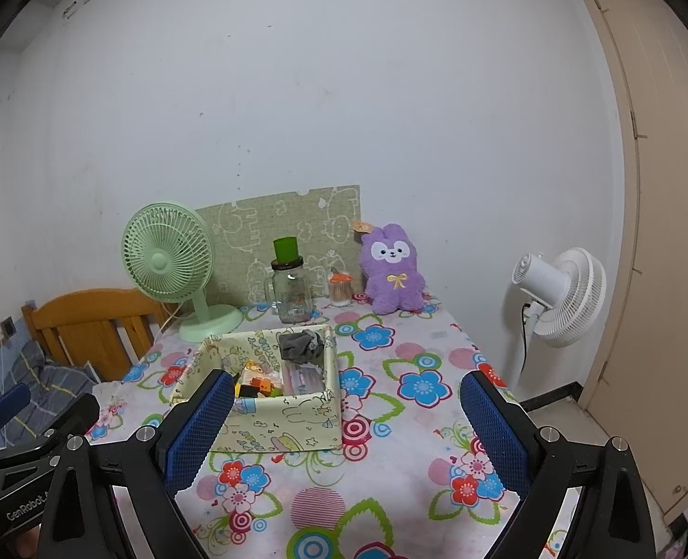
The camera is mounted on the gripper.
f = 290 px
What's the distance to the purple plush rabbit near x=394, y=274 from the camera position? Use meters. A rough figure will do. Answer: 0.63
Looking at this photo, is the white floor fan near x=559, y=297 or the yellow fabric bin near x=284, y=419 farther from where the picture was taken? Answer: white floor fan
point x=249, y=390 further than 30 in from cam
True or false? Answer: false
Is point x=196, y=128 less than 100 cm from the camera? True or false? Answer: true
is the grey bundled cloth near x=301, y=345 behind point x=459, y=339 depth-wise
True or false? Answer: false
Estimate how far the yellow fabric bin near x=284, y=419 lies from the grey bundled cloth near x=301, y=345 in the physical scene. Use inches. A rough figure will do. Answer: 4
